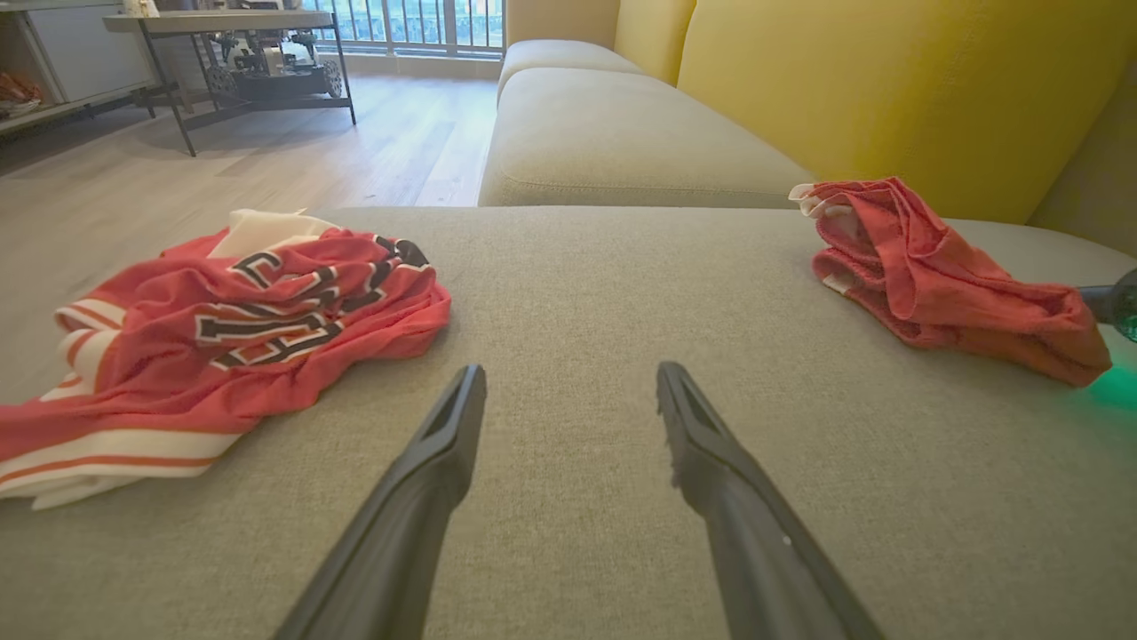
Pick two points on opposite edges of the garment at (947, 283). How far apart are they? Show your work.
Actual size ≈ 6.6 cm
Edges: (910, 344), (971, 246)
Size in pixels = √((971 − 910)² + (344 − 246)²) = 115 px
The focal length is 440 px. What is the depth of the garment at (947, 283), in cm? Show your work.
Depth = focal length × actual size / size in pixels = 440 × 6.6 / 115 = 25.3 cm
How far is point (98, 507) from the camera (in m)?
0.176
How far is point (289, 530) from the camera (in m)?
0.175
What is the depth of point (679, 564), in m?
0.176
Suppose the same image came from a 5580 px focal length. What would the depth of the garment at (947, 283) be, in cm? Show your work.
Depth = focal length × actual size / size in pixels = 5580 × 6.6 / 115 = 320.2 cm
